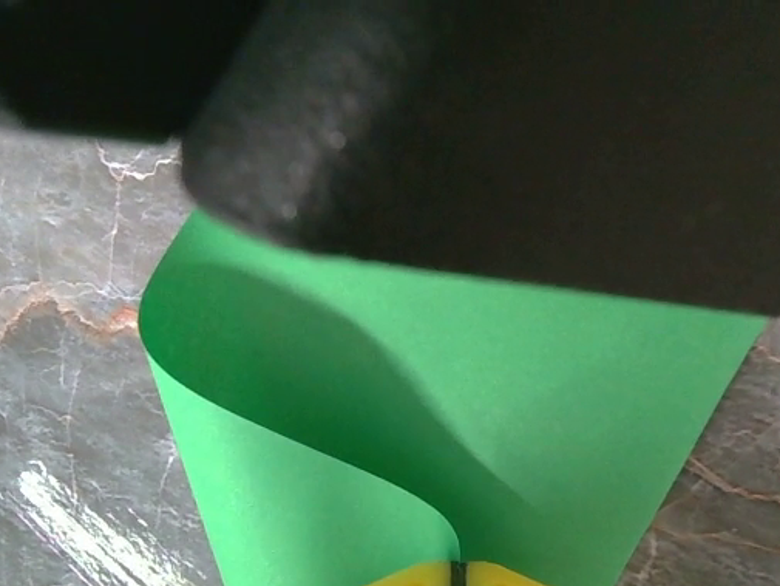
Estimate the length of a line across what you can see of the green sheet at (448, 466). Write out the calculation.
Physical size ≈ 8.8 cm
Opposite edges: (167, 414), (657, 506)
Apparent size = √((657 - 167)² + (506 - 414)²) = 499 px
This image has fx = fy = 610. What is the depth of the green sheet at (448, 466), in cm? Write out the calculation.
Distance = focal length · physical size / apparent size = 610 · 8.8 / 499 = 10.8 cm
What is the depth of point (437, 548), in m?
0.10
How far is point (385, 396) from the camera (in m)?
0.10
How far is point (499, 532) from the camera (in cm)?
9.7
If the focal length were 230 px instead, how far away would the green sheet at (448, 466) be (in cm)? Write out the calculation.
Distance = focal length · physical size / apparent size = 230 · 8.8 / 499 = 4.1 cm
